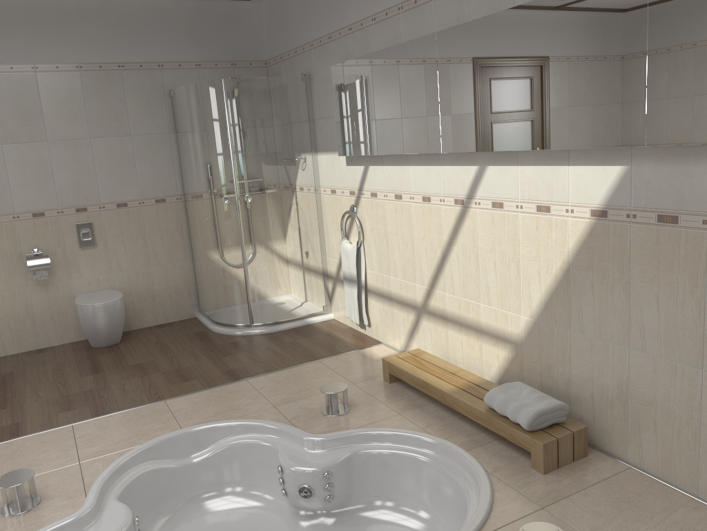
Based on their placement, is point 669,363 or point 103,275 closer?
point 669,363

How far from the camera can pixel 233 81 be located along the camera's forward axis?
14.4 feet

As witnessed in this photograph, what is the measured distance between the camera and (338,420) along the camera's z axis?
315 centimetres

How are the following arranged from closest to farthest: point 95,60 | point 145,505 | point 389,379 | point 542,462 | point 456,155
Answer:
point 542,462
point 145,505
point 456,155
point 389,379
point 95,60

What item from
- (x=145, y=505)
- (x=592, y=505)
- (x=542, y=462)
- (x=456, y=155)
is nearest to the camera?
(x=592, y=505)

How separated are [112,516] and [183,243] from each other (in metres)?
2.95

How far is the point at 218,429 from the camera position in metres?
3.18

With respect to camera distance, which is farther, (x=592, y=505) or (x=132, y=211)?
(x=132, y=211)

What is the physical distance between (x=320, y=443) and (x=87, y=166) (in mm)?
3101

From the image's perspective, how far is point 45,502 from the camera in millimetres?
2613

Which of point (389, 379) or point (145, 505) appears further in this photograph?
point (389, 379)

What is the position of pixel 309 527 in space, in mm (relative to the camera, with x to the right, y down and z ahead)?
(-209, 1247, 2914)

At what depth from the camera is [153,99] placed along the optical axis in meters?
4.93

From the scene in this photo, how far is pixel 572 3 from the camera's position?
7.63 feet

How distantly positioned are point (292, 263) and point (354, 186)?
866 mm

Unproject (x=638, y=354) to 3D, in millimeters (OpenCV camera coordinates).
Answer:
(1127, 350, 2416)

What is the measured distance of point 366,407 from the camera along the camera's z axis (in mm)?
3279

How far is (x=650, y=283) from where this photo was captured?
2319 mm

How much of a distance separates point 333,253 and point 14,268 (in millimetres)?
2410

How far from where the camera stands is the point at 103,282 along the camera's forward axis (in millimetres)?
4945

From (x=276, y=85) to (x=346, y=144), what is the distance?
2.70 ft

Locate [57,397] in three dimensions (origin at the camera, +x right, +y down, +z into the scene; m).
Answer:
(-1.83, 0.81, 3.78)

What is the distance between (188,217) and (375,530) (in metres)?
3.16
